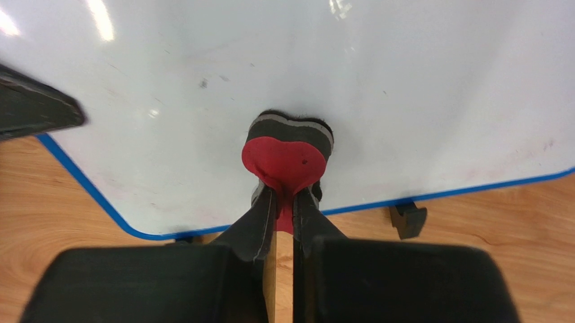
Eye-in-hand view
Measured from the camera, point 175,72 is 4.5 inches away.
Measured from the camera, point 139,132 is 5.3 inches away.
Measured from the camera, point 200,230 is 7.8 inches away.
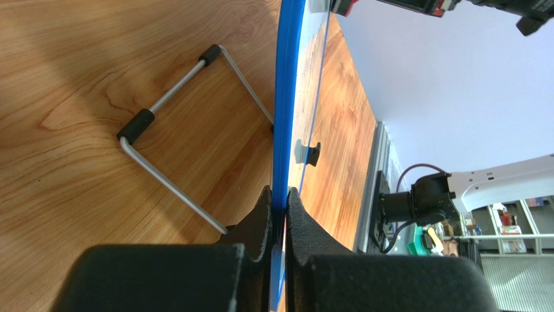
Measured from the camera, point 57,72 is 6.1 inches away.
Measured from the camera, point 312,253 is 2.8 inches away.
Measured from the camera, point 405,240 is 29.4 inches away.
